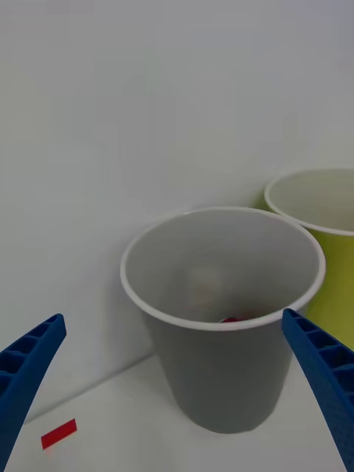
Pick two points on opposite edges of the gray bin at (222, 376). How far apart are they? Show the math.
Real size ≈ 26.2 cm
Edges: (174, 397), (245, 209)
Size in the image = √((245 − 174)² + (397 − 209)²) = 201 px
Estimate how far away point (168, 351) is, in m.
0.288
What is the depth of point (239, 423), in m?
0.343
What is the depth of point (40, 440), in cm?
37.9
